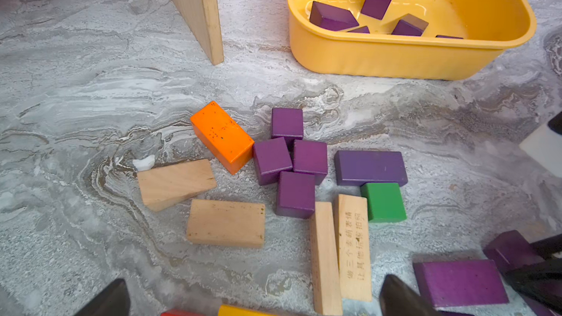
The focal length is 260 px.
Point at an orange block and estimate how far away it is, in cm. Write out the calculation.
Position in the image: (217, 129)
Edges: (209, 149), (237, 124)
Span in pixels = sqrt((237 - 209)^2 + (149 - 124)^2) = 38 px
Physical span: about 3.4 cm
Distance from the camera = focal length * physical span / span in pixels = 260 * 3.4 / 38 = 23.3 cm
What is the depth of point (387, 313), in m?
0.091
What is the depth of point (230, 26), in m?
0.334
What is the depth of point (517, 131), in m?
0.272
